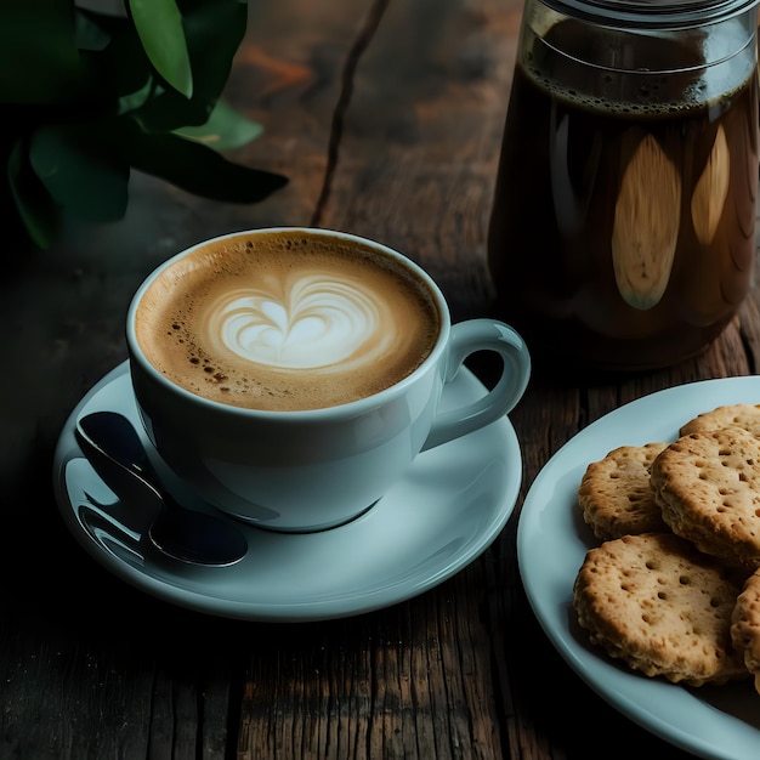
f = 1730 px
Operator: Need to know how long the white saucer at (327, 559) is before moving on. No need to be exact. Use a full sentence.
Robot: The real-world length of the white saucer at (327, 559) comes to approximately 0.14m.
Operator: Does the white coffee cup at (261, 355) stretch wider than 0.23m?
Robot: No.
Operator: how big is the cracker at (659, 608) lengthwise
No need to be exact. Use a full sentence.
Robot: Taking its longest dimension, the cracker at (659, 608) measures about 0.06m.
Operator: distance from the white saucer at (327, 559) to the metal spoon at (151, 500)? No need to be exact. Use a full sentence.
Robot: The straight-line distance between the white saucer at (327, 559) and the metal spoon at (151, 500) is 0.06m.
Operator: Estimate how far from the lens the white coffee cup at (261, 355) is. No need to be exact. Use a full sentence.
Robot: In this image, the depth of the white coffee cup at (261, 355) is roughly 0.54m.
